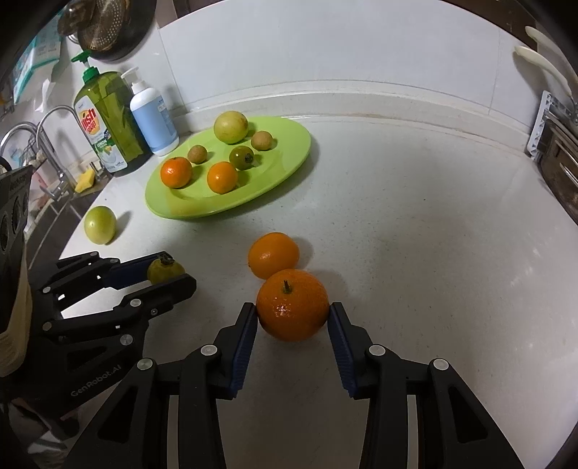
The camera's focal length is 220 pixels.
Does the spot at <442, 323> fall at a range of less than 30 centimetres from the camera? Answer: Yes
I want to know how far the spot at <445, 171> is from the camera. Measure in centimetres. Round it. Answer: It's 21 centimetres away.
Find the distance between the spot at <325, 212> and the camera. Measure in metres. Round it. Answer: Around 0.19 metres.
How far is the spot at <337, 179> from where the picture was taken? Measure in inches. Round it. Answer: I'd estimate 9 inches.
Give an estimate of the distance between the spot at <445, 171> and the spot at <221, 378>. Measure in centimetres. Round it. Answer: Just about 29 centimetres.
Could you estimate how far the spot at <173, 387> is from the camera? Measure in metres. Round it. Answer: Looks like 0.06 metres.
